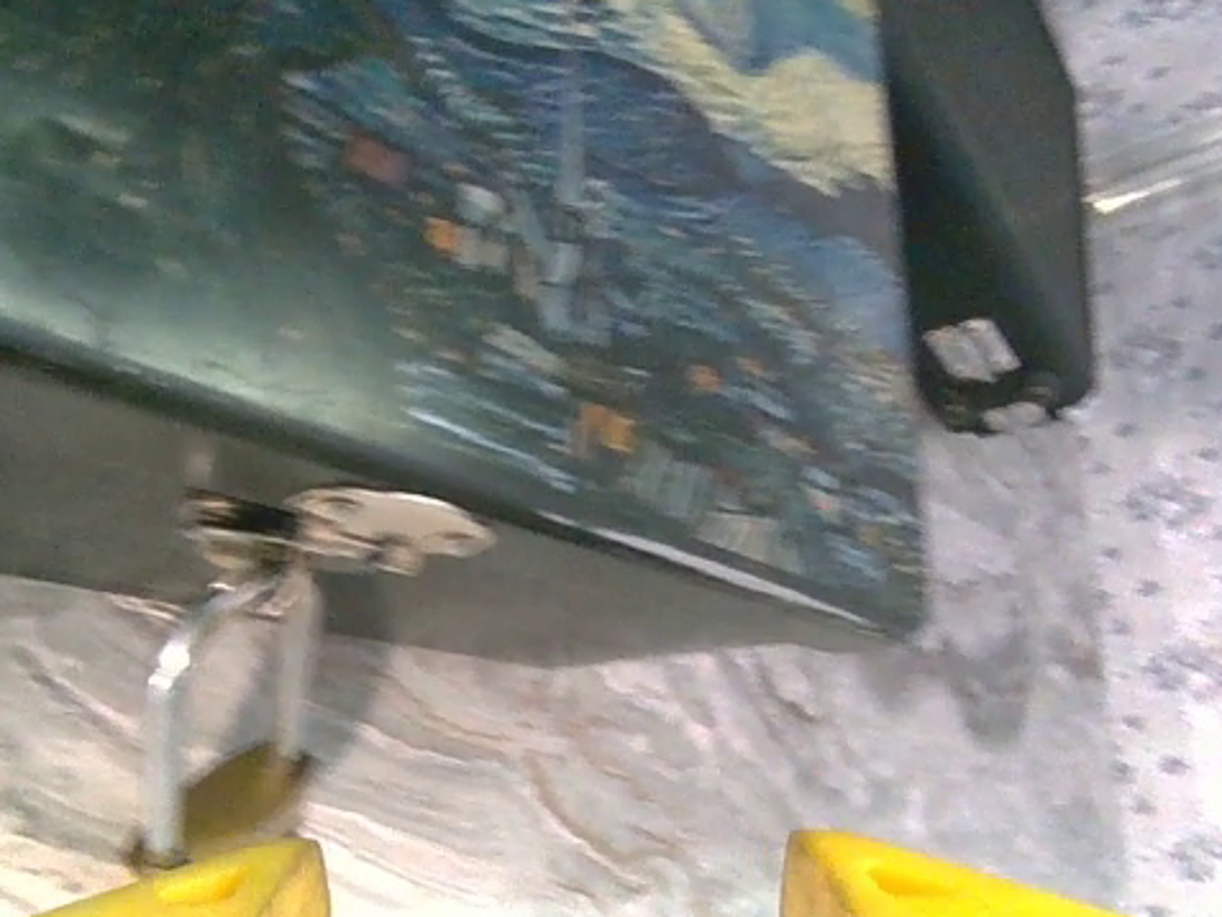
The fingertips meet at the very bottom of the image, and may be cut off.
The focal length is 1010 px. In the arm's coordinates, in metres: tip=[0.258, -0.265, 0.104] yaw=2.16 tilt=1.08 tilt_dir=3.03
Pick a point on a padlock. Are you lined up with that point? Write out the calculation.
Padlock: at (236, 779)
Spot straight below the gripper: (89, 860)
Error right in the picture ≈ 0.009 m
Error up in the picture ≈ 0.011 m
Picture right, in the arm's axes = (cos(yaw), sin(yaw)) = (cos(2.16), sin(2.16)) = (-0.556, 0.831)
Picture up, in the arm's axes = (-sin(yaw), cos(yaw)) = (-0.831, -0.556)
Move = error right × picture right + error up × picture up = 0.009 × (-0.556, 0.831) + 0.011 × (-0.831, -0.556) = (-0.014, 0.001) m
Goal = tip + move = (0.258, -0.265) + (-0.014, 0.001) = (0.244, -0.264) m
Length of the move = √((-0.014)² + 0.001²) = 0.014 m
Lined up (within 0.02 m)? 0.014 < 0.02, so yes
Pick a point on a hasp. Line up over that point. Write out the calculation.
Hasp: at (342, 516)
Spot straight below the gripper: (89, 860)
Error right in the picture ≈ -0.016 m (measured in the arm's xy plane; from this camera angle, the point appears right of the landing spot)
Error up in the picture ≈ 0.034 m
Picture right, in the arm's axes = (cos(yaw), sin(yaw)) = (cos(2.16), sin(2.16)) = (-0.556, 0.831)
Picture up, in the arm's axes = (-sin(yaw), cos(yaw)) = (-0.831, -0.556)
Move = error right × picture right + error up × picture up = -0.016 × (-0.556, 0.831) + 0.034 × (-0.831, -0.556) = (-0.019, -0.032) m
Goal = tip + move = (0.258, -0.265) + (-0.019, -0.032) = (0.239, -0.297) m
Length of the move = √((-0.019)² + (-0.032)²) = 0.037 m
Lined up before moving (within 0.02 m)? 0.037 ≥ 0.02, so no
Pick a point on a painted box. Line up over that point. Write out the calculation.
Painted box: at (472, 203)
Spot straight below the gripper: (89, 860)
Error right in the picture ≈ -0.009 m (measured in the arm's xy plane; from this camera angle, the point appears right of the landing spot)
Error up in the picture ≈ 0.070 m
Picture right, in the arm's axes = (cos(yaw), sin(yaw)) = (cos(2.16), sin(2.16)) = (-0.556, 0.831)
Picture up, in the arm's axes = (-sin(yaw), cos(yaw)) = (-0.831, -0.556)
Move = error right × picture right + error up × picture up = -0.009 × (-0.556, 0.831) + 0.070 × (-0.831, -0.556) = (-0.053, -0.046) m
Goal = tip + move = (0.258, -0.265) + (-0.053, -0.046) = (0.205, -0.311) m
Length of the move = √((-0.053)² + (-0.046)²) = 0.070 m
Lined up before moving (within 0.02 m)? 0.070 ≥ 0.02, so no
